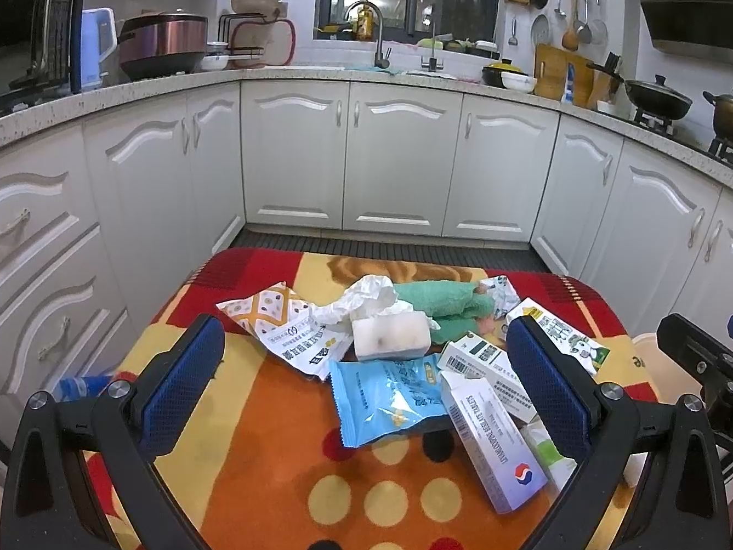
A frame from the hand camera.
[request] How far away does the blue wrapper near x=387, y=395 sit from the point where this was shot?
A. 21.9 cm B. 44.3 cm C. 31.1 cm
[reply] A.
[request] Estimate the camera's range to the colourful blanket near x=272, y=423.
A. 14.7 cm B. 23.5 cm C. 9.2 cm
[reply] B.
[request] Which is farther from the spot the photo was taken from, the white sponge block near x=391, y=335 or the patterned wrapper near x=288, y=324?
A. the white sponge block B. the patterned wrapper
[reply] B.
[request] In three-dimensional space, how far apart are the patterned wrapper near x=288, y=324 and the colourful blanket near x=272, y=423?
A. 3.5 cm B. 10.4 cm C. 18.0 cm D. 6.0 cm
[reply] B.
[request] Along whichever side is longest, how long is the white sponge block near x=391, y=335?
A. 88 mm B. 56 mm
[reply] B.
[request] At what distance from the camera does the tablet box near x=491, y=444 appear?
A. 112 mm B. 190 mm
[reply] B.
